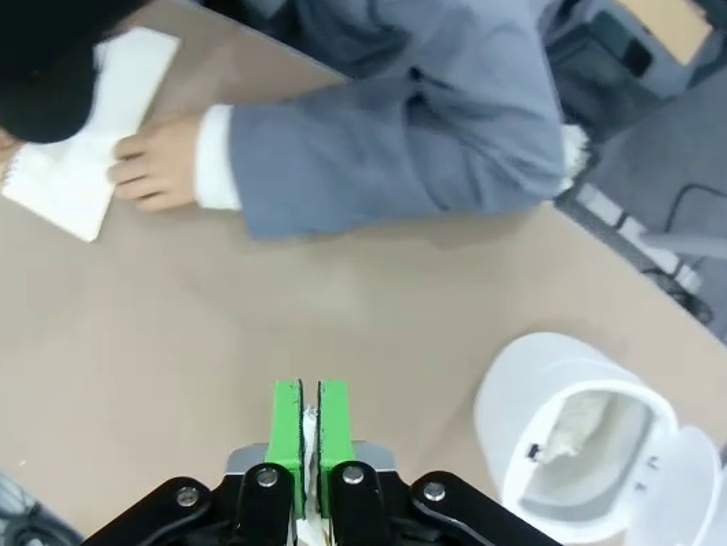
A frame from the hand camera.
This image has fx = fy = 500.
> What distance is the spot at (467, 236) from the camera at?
43 centimeters
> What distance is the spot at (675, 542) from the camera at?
23 centimeters
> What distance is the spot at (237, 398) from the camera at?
46 centimeters
